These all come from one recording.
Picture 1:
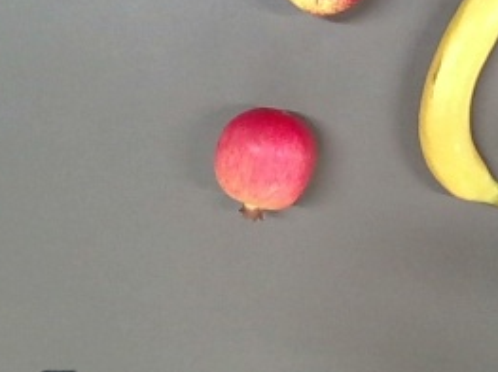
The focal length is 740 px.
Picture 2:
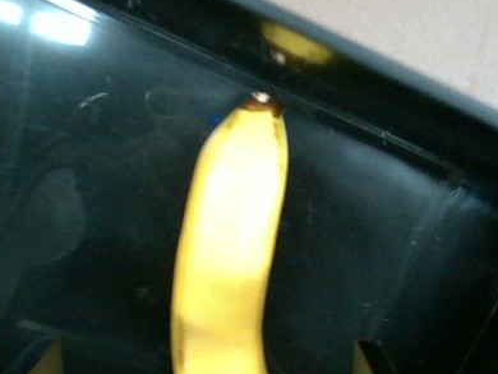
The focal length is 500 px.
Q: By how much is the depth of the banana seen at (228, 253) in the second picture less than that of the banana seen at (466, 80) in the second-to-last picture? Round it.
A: 35 centimeters
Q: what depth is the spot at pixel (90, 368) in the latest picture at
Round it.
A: 23 centimeters
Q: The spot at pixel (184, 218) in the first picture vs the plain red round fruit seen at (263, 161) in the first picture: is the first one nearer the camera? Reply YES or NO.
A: NO
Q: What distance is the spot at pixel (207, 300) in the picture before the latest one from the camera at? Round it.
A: 65 centimeters
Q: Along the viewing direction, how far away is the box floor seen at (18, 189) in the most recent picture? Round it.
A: 22 centimeters
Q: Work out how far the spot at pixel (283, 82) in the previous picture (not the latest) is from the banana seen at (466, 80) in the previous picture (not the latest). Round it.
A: 15 centimeters
